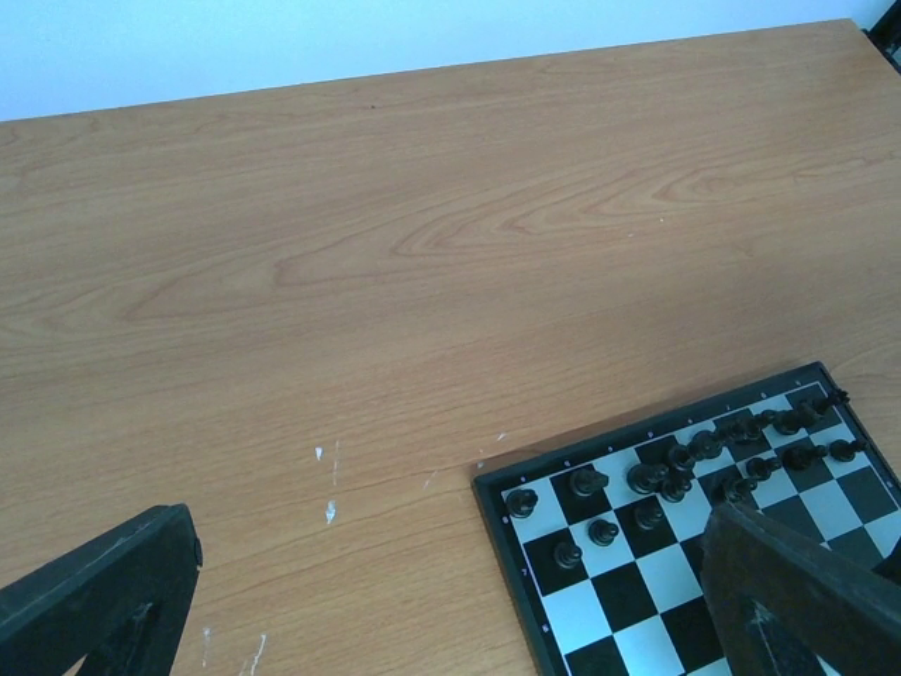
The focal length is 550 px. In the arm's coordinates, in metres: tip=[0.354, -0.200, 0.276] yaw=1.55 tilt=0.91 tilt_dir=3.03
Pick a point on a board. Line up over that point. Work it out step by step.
Board: at (621, 613)
Where the gripper would land: (399, 596)
Error right in the picture ≈ 0.130 m
Error up in the picture ≈ -0.009 m
Picture right, in the arm's axes = (cos(yaw), sin(yaw)) = (cos(1.55), sin(1.55)) = (0.021, 1.000)
Picture up, in the arm's axes = (-sin(yaw), cos(yaw)) = (-1.000, 0.021)
Move = error right × picture right + error up × picture up = 0.130 × (0.021, 1.000) + (-0.009) × (-1.000, 0.021) = (0.012, 0.130) m
Target = tip + move = (0.354, -0.200) + (0.012, 0.130) = (0.366, -0.070) m
Distance to move = √(0.012² + 0.130²) = 0.131 m
Lined up to begin with (within 0.02 m)? 0.131 ≥ 0.02, so no
